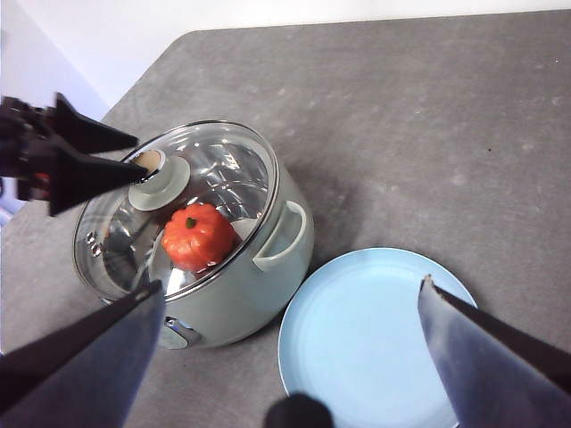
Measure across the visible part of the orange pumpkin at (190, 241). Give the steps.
Real size: about 7.4 cm
Endpoints: (169, 256), (224, 218)
Size in the image = sqrt((224 - 169)^2 + (256 - 218)^2) = 67 px
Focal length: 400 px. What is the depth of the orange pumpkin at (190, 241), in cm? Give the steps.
Depth = focal length * real size / size in the image = 400 * 7.4 / 67 = 44.2 cm
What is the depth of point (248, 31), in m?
0.914
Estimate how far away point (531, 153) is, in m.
0.473
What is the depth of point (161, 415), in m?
0.448
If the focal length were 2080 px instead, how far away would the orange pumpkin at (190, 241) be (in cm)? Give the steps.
Depth = focal length * real size / size in the image = 2080 * 7.4 / 67 = 229.7 cm
